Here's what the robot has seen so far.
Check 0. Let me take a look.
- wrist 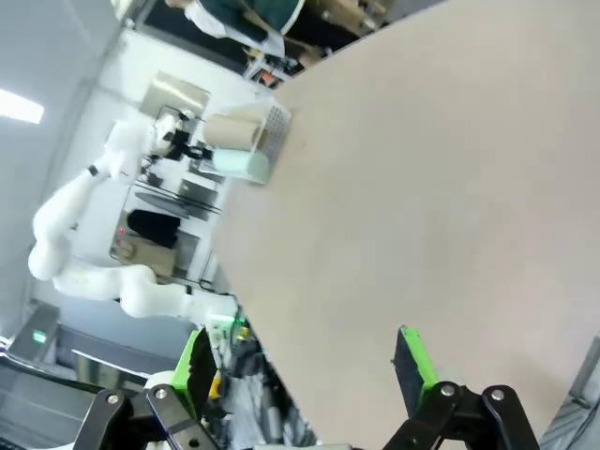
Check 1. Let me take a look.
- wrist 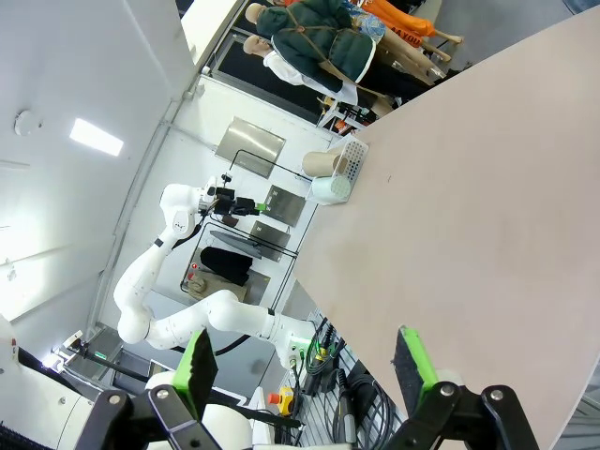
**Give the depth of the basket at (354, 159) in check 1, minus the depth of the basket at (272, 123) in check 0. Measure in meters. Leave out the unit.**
0.2

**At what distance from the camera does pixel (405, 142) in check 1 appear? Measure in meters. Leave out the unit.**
0.8

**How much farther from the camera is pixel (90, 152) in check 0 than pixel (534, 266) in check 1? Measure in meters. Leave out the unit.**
3.4

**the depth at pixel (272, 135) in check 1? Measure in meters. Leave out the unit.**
4.5

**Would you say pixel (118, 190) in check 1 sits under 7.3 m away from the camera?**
Yep.

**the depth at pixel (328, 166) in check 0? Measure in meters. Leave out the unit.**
0.5

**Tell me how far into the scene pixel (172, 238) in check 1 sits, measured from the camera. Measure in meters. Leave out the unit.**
1.0

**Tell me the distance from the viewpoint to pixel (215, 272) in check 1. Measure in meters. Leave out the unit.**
4.2

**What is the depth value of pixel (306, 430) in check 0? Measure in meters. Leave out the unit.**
0.6

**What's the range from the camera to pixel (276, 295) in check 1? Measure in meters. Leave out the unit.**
4.5

